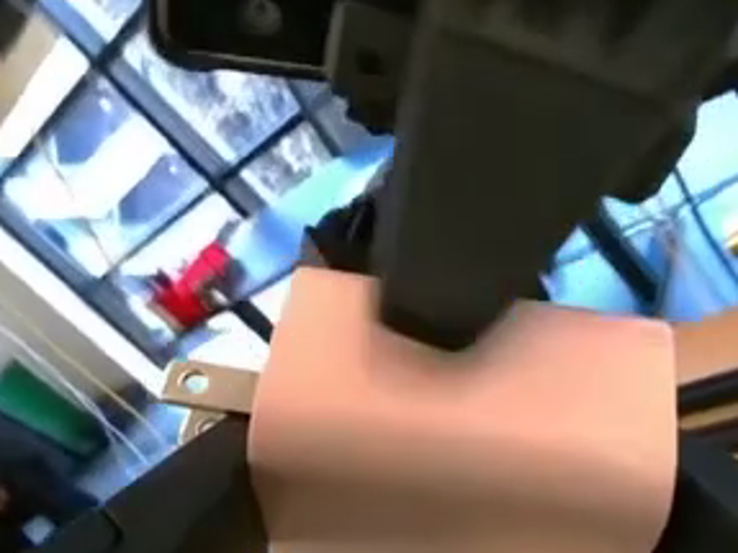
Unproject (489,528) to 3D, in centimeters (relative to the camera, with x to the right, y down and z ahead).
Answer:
(1.3, 2.7, 8.9)

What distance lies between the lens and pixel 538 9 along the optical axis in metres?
0.09

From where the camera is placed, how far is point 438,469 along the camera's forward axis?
84mm

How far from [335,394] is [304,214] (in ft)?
8.68

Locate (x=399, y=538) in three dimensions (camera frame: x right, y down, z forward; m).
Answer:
(0.003, 0.030, 0.094)

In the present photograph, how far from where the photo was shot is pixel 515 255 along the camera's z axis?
8.8 cm

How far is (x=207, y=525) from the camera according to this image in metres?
0.07

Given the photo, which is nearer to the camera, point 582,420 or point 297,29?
point 582,420

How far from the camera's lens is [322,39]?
185 mm

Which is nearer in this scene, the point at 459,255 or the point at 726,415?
the point at 459,255

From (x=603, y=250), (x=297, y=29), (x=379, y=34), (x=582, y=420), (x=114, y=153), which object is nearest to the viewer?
(x=582, y=420)

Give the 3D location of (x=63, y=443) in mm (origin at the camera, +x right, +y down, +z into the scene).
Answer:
(-1794, 981, 4822)

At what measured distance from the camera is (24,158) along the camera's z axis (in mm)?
4573

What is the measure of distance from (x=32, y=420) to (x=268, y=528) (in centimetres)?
509.4

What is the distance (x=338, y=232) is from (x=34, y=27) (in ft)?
13.61

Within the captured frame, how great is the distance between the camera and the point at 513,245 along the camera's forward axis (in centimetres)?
8.8

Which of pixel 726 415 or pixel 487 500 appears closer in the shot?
pixel 487 500

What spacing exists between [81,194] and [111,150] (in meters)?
0.39

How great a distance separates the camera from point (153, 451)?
4533 mm

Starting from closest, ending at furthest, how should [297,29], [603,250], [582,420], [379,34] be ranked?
[582,420]
[379,34]
[297,29]
[603,250]

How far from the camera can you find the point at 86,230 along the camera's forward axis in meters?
4.80

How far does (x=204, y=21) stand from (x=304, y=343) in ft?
0.38
